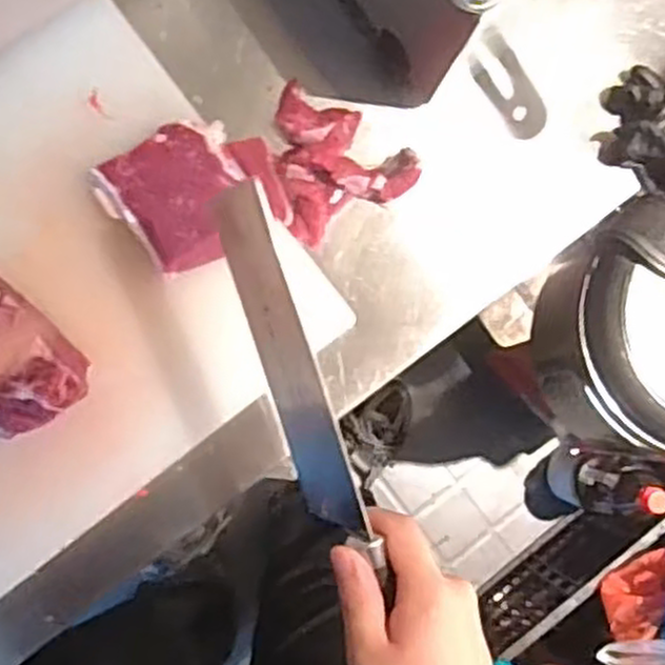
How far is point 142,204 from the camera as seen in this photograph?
1.839 ft

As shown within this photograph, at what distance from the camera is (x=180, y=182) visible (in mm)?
561

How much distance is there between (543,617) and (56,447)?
80.8cm

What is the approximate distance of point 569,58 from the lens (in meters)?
0.641

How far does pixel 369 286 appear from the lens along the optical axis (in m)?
0.607

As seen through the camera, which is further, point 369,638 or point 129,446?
point 129,446

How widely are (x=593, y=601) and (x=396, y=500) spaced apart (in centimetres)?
35.9

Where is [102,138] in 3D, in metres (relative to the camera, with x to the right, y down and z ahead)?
(-0.157, -0.132, 0.583)

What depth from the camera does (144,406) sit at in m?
0.580

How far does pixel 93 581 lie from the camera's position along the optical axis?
1.904ft

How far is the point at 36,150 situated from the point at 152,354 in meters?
0.156

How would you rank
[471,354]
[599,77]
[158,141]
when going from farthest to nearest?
[471,354] → [599,77] → [158,141]

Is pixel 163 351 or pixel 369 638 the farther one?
pixel 163 351

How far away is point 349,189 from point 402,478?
0.817 m

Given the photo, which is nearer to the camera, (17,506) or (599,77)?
(17,506)

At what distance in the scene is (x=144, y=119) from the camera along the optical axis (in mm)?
589

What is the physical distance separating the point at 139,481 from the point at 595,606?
2.468ft

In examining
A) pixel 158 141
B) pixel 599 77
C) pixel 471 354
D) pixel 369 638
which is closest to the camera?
pixel 369 638

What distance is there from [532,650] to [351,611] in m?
0.795

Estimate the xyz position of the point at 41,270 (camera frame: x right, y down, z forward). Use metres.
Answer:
(-0.197, -0.041, 0.576)

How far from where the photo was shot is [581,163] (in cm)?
63.5

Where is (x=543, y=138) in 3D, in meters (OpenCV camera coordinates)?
(0.166, -0.152, 0.646)

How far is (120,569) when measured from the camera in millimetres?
587
